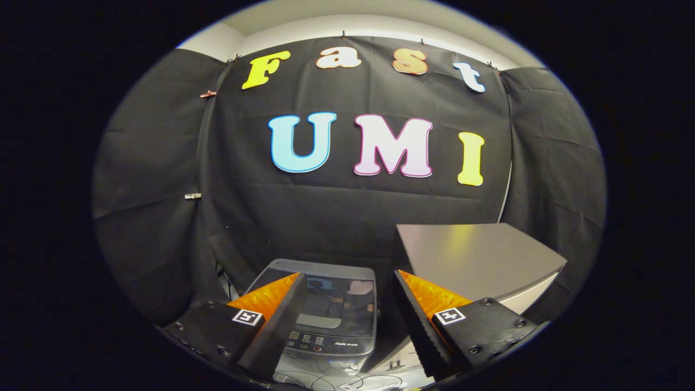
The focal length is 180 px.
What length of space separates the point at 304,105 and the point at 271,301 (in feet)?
2.84

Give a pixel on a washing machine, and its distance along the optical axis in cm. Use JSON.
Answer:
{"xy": [326, 320], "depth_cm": 34.2}

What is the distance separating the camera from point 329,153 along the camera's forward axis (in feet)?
2.46

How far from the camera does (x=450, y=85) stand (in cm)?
62.5

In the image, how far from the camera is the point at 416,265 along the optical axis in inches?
9.77

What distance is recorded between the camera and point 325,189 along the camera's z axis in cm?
78.9

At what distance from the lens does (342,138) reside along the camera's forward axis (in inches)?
28.84

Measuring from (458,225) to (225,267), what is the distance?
1254 mm

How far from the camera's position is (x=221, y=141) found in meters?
0.73

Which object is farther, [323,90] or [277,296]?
[323,90]

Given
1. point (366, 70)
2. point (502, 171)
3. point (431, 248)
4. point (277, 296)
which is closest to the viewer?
point (277, 296)

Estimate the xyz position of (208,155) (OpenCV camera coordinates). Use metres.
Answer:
(-0.835, -0.321, 0.740)

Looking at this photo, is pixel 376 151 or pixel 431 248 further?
pixel 376 151

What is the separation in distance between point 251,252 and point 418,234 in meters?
0.93

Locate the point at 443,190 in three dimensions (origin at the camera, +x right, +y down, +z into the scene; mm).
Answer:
(432, -67, 765)

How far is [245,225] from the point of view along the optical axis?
0.84m

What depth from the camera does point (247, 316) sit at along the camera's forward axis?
0.200 ft

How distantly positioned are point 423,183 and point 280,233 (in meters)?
0.75
